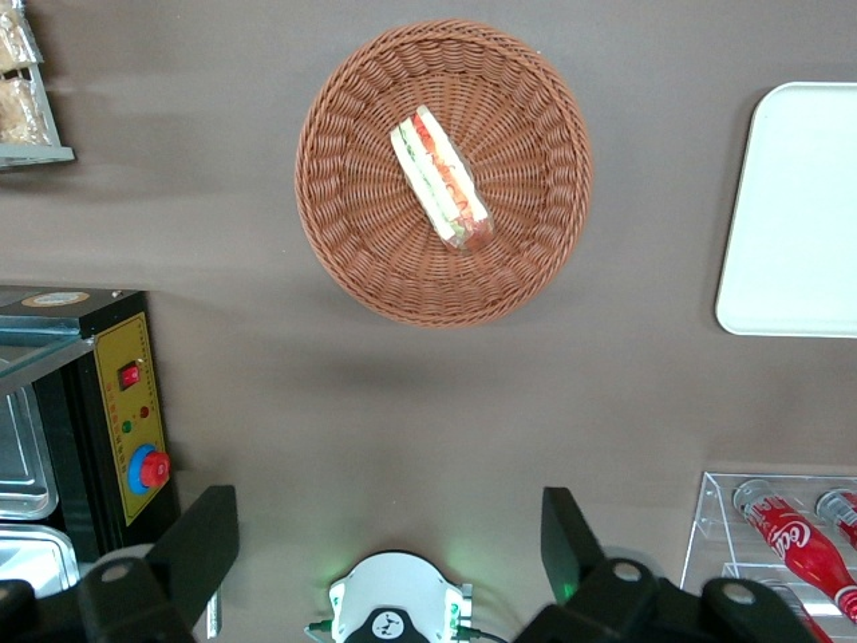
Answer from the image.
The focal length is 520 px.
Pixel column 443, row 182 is 0.103m above the table.
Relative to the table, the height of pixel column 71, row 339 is 0.133m.
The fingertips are 0.450m off the table.
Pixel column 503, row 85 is 0.021m above the table.
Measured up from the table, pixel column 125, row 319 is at 0.051m.
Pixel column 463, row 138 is 0.018m above the table.
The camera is 0.589m above the table.
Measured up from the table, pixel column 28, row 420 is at 0.122m.
